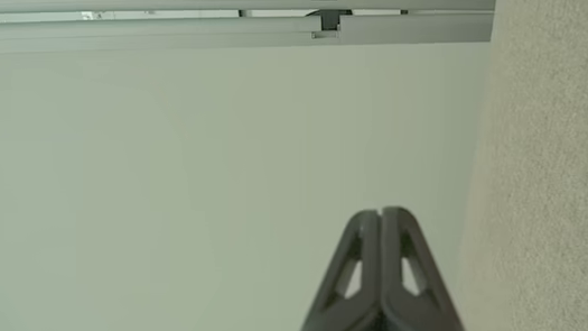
What's the distance from my viewpoint to the spot at [426, 46]?
around 74.5 cm
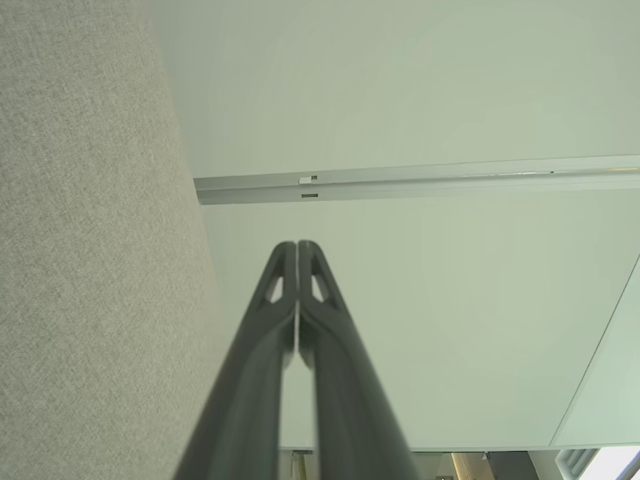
What's the distance from my viewpoint to the spot at [52, 245]?
around 18.6 cm
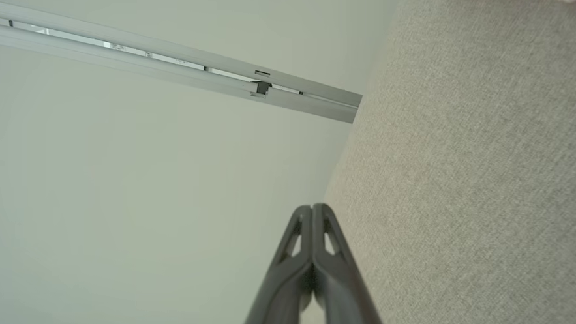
What's the distance from my viewpoint to the spot at [35, 173]?
around 82.2 cm
